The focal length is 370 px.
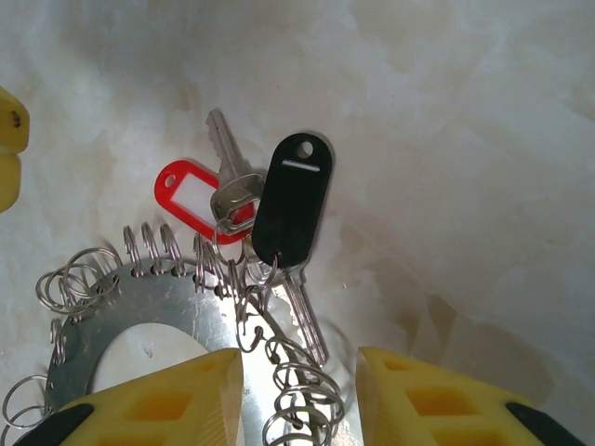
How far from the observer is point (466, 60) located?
11.3 centimetres

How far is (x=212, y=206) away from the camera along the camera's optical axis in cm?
14.5

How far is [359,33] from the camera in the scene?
0.420 ft

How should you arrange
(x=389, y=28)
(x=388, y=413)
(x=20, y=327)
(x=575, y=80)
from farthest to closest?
(x=20, y=327), (x=389, y=28), (x=575, y=80), (x=388, y=413)

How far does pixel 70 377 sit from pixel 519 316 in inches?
7.59

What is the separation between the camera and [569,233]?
10.0 centimetres

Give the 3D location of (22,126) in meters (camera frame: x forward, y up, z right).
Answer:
(0.116, 0.032, -0.088)

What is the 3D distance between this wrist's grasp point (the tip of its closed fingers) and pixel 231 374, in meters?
0.019

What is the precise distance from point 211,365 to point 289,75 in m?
0.107

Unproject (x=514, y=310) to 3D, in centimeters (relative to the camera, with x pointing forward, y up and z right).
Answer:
(10.4, -2.4, 6.2)

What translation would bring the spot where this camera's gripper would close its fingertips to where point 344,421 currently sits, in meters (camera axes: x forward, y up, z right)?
(0.029, -0.030, 0.015)

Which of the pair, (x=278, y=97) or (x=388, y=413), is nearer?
(x=388, y=413)

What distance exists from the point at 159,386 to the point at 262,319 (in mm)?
67

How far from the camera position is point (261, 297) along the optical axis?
13.7cm

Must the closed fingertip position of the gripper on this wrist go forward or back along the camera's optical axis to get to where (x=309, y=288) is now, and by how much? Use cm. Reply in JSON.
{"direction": "forward", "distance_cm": 3.7}

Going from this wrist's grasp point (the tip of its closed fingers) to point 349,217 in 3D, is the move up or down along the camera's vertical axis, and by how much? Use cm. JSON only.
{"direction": "up", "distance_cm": 3.8}

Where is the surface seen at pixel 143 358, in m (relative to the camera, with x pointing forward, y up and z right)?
(0.159, -0.057, -0.067)

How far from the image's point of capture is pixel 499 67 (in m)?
0.109

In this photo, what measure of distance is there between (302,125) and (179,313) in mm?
91

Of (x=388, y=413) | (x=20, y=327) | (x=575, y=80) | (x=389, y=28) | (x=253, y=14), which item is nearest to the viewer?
(x=388, y=413)

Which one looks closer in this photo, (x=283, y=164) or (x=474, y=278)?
(x=474, y=278)

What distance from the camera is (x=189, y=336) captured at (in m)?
0.149

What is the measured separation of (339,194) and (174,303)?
0.274ft

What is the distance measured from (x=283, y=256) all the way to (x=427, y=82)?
0.075 m

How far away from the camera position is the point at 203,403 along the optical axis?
0.212 ft

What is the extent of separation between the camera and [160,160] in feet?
0.531
